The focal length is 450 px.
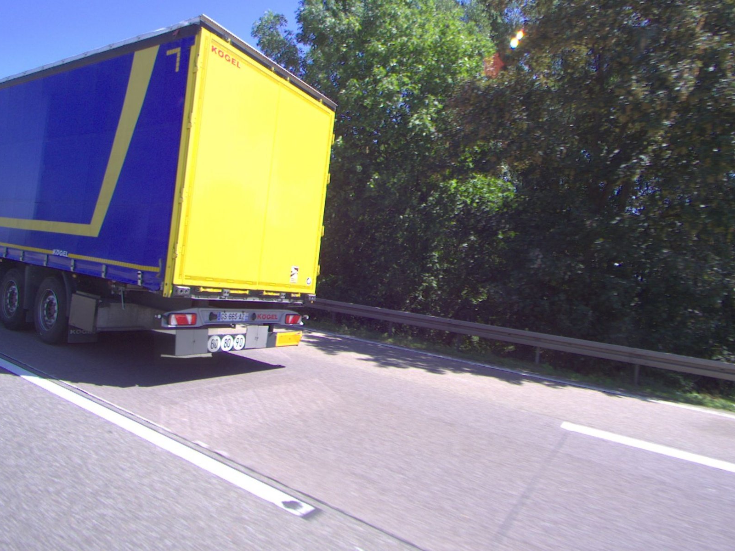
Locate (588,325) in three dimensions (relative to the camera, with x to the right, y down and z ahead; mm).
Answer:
(5016, 1086, 10283)

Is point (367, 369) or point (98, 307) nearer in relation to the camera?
point (98, 307)

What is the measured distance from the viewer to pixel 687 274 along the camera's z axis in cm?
946

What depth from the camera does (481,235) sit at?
1222cm

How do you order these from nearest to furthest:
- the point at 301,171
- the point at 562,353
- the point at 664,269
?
the point at 301,171, the point at 664,269, the point at 562,353

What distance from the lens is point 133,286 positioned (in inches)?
235

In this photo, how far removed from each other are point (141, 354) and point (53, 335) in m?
1.34

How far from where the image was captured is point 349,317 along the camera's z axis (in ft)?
48.6

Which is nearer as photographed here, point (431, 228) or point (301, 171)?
point (301, 171)

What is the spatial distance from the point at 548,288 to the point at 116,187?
9737 mm

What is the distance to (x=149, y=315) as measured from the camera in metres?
5.45

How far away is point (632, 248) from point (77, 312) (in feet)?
36.0

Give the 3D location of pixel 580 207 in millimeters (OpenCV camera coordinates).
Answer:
(4839, -1477, 10388)

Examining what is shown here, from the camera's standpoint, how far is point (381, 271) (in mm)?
14441

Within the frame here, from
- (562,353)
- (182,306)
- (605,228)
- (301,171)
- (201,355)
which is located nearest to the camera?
(301,171)

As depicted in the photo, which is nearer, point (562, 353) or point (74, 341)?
point (74, 341)

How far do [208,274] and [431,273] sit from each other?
367 inches

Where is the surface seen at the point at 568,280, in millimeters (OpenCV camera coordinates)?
(4997, 132, 11305)

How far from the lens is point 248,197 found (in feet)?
14.9

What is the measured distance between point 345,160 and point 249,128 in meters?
1.74

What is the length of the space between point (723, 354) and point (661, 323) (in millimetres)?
1356

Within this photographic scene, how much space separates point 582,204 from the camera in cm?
1098

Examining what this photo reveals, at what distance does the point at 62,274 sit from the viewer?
6409 mm
